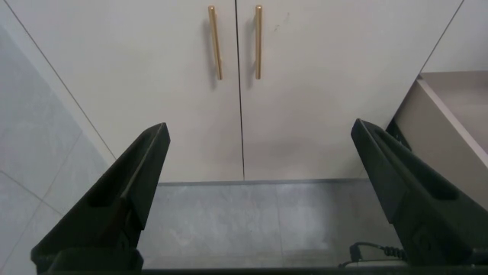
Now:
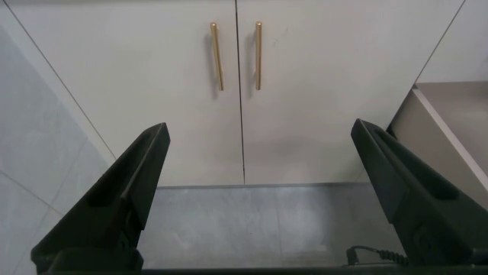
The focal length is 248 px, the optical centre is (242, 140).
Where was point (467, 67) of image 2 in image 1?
[475, 56]
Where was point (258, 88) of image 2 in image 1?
[257, 78]
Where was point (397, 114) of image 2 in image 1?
[401, 106]
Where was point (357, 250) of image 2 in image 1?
[360, 246]
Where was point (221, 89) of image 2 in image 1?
[220, 78]
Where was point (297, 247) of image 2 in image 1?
[298, 245]
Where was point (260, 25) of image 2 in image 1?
[260, 9]
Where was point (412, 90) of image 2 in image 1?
[417, 81]
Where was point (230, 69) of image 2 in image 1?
[229, 58]
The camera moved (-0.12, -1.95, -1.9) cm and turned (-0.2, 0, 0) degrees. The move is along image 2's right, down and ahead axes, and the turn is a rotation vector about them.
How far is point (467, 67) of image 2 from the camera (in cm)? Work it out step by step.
Match in image 1: (475, 56)
Lens distortion: too large to triangulate
Depth ≈ 51.1 cm
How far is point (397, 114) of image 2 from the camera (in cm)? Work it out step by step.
Match in image 1: (401, 106)
Lens distortion: small
Corrected for the turn = (401, 106) rotated by (0.2, 0, 0) degrees = (401, 105)
Disparity in y = 105 - 114 = -9 px, too small to triangulate
Depth ≈ 63.9 cm
